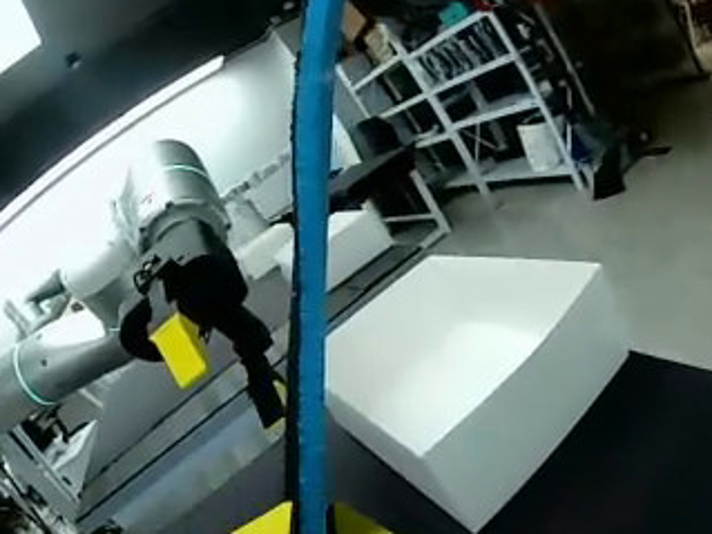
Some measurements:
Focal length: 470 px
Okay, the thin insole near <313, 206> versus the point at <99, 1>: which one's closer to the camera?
thin insole near <313, 206>

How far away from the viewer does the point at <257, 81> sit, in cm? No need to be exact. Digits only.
469

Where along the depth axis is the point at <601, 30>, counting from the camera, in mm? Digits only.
4351

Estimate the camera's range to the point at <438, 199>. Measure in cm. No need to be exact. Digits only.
488

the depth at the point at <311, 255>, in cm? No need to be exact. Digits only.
10

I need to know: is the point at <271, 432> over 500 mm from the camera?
yes

